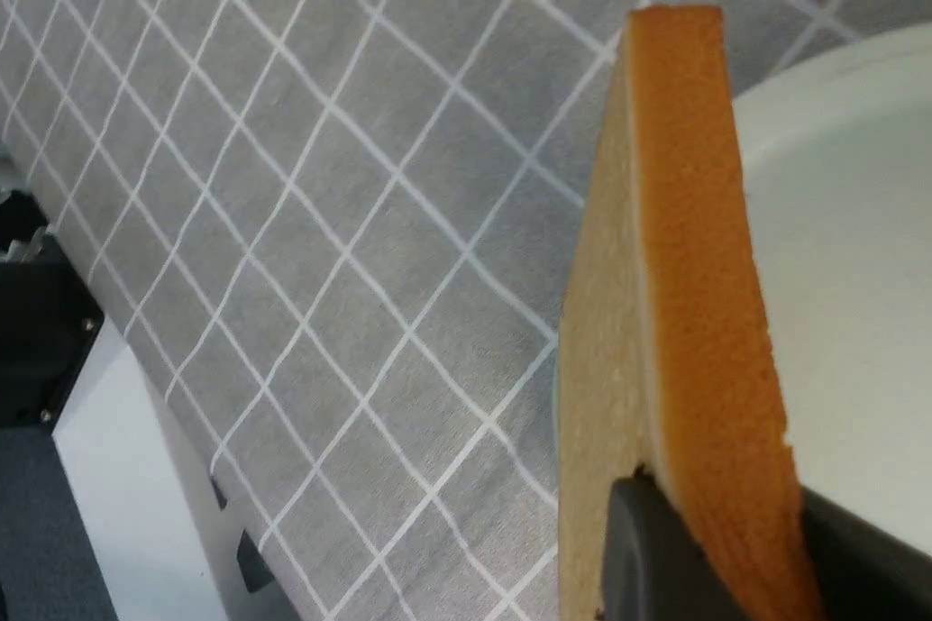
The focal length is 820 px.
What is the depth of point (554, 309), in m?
0.281
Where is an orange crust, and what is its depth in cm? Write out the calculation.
Location: (725, 462)
Endpoints: (650, 343), (766, 322)
Size in the image = sqrt((766 - 650)^2 + (343 - 322)^2) = 118 px
True size ≈ 1.6 cm
Distance from the camera = focal length * true size / size in the image = 820 * 1.6 / 118 = 11.1 cm
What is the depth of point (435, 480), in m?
0.313
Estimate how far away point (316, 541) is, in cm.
35.5
